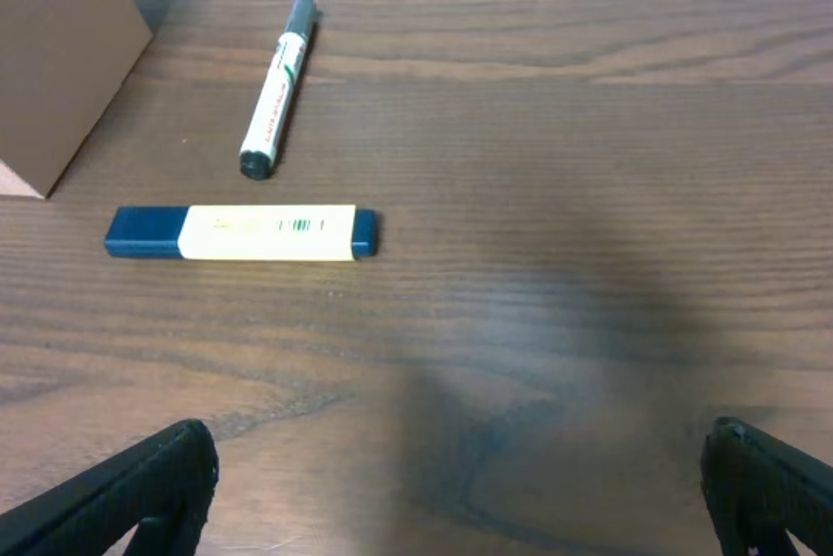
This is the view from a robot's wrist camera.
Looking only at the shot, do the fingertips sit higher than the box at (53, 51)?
no
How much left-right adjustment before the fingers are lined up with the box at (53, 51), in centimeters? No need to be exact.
20 cm left
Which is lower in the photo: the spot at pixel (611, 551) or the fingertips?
the spot at pixel (611, 551)
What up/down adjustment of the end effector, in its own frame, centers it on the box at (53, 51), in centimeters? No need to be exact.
7 cm up
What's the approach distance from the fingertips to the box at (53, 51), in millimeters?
197 mm
